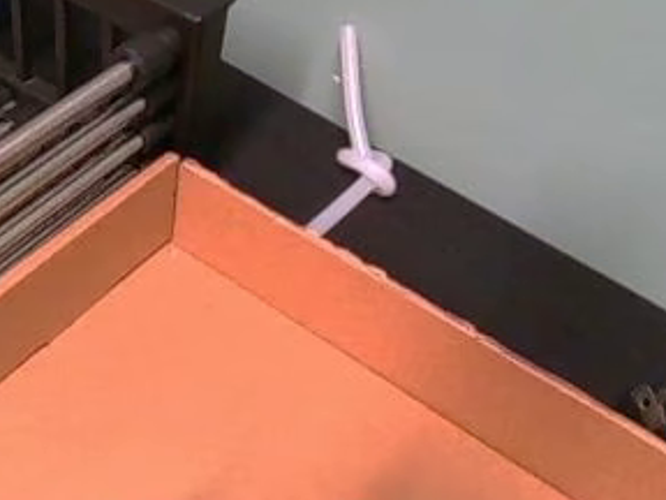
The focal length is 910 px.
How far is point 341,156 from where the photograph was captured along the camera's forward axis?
1.200 feet

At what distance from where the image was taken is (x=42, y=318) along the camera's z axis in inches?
10.84

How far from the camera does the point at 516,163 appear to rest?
0.363m

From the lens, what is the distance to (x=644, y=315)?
34.7cm

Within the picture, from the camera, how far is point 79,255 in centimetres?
27.6

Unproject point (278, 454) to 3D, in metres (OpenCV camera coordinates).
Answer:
(-0.017, 0.062, 0.276)

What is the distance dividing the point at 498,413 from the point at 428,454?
0.025 m

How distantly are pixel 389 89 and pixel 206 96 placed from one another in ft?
0.317

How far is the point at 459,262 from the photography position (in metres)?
0.350

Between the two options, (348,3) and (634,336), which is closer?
(634,336)

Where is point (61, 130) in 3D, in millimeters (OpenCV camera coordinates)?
(-77, -34, 252)

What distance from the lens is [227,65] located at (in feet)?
1.344

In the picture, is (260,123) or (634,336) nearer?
(634,336)

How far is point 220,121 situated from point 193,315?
0.353ft

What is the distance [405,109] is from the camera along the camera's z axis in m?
0.380

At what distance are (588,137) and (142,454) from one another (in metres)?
0.192

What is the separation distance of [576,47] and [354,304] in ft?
0.386

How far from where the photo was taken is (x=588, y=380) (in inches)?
12.62

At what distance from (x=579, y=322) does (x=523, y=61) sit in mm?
95

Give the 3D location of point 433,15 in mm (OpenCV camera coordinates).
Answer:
(36, -86, 349)

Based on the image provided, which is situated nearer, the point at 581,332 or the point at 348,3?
the point at 581,332
